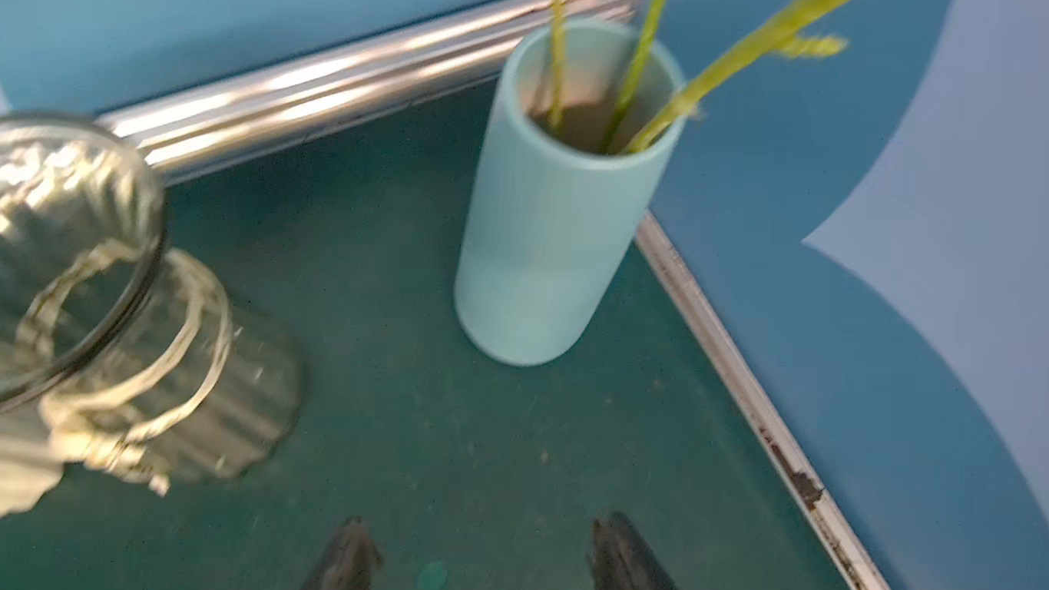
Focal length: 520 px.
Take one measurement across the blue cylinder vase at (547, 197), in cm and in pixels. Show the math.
True size ≈ 20.3 cm
Endpoints: (479, 347), (626, 25)
Size in the image = √((626 − 479)² + (347 − 25)²) = 354 px
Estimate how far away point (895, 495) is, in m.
0.31
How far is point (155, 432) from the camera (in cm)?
22.6
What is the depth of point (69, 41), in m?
0.30
